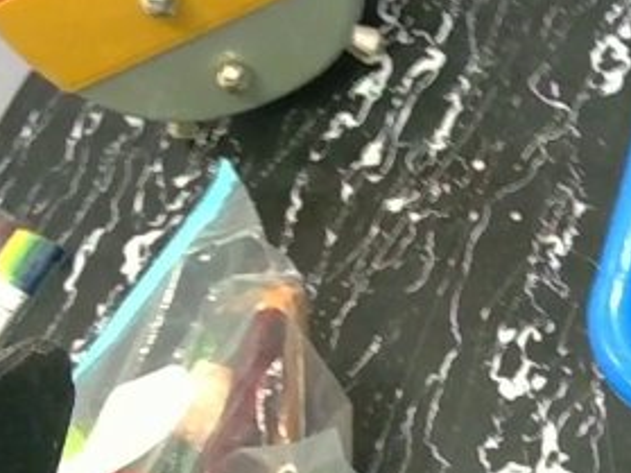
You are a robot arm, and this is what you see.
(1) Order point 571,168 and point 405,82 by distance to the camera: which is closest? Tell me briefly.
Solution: Between point 571,168 and point 405,82, the one more in the foreground is point 571,168.
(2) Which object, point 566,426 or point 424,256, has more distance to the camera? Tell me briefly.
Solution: When point 566,426 and point 424,256 are compared by camera distance, the farther is point 424,256.
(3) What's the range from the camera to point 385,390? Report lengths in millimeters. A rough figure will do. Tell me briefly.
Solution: In camera coordinates, point 385,390 has a depth of 531 mm.
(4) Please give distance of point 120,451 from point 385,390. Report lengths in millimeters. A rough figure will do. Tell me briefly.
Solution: The segment joining point 120,451 and point 385,390 has a length of 141 mm.
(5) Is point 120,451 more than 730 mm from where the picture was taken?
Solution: No.
